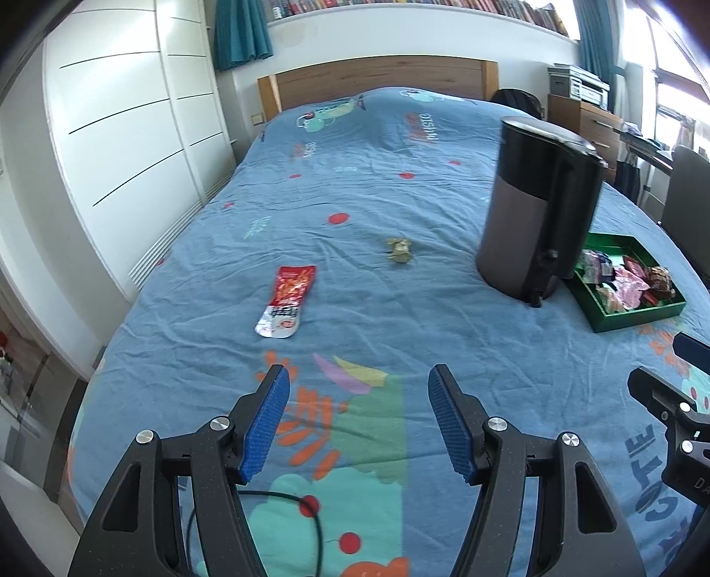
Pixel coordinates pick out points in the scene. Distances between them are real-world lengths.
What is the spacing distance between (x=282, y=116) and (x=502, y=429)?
64.26 inches

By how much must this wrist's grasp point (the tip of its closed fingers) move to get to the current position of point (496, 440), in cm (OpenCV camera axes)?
(4.2, 0.7, -6.5)

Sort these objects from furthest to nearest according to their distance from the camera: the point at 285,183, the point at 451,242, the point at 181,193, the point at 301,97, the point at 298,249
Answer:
the point at 301,97 > the point at 181,193 > the point at 285,183 > the point at 298,249 > the point at 451,242

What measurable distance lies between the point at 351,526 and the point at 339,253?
39.1cm

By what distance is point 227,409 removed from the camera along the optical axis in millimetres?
274

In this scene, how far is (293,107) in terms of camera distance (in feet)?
4.638

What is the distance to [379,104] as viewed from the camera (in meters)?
1.000

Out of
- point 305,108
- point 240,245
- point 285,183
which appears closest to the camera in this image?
point 240,245

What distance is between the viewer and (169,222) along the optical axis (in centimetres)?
97.1

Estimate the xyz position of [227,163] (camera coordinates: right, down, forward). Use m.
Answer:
(-0.844, -0.890, 1.476)

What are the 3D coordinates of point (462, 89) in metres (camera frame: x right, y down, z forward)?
(0.680, -1.350, 1.262)

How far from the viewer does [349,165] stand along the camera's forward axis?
2.697 feet

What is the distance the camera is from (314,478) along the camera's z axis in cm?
21.4

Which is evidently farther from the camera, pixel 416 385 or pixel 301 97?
pixel 301 97

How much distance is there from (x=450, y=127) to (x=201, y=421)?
4.137 feet

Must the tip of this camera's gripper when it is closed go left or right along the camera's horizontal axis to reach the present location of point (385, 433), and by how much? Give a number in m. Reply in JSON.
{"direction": "right", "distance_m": 0.028}

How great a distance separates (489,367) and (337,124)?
125.3 cm

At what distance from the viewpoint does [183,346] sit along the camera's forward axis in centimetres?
35.4

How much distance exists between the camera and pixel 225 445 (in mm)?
67

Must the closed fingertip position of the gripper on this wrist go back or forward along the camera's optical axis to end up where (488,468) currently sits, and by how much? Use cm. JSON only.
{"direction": "back", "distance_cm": 7.1}

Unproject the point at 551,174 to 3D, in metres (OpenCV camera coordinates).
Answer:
(0.213, -0.137, 0.218)

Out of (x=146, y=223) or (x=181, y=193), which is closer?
(x=146, y=223)

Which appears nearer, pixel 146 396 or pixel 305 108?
pixel 146 396

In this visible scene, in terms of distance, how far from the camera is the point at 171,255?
0.577 metres

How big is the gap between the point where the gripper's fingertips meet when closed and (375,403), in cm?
15.4

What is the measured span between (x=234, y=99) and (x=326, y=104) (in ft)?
2.559

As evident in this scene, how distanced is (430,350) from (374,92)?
4.310 feet
